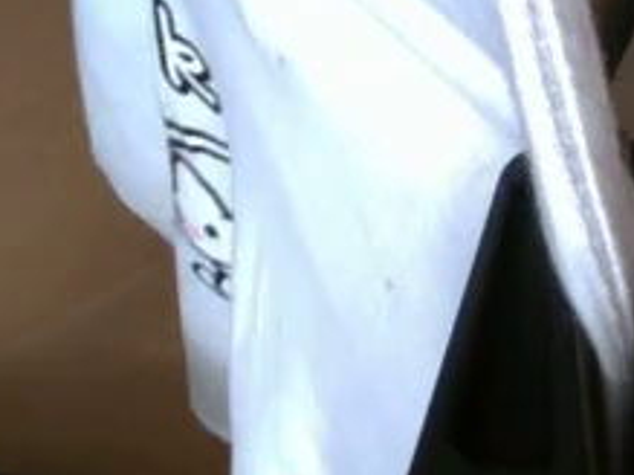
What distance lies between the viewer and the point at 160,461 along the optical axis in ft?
4.037

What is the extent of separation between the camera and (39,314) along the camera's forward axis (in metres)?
1.311

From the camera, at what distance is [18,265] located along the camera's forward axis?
4.392 feet

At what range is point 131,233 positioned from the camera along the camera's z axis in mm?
1353
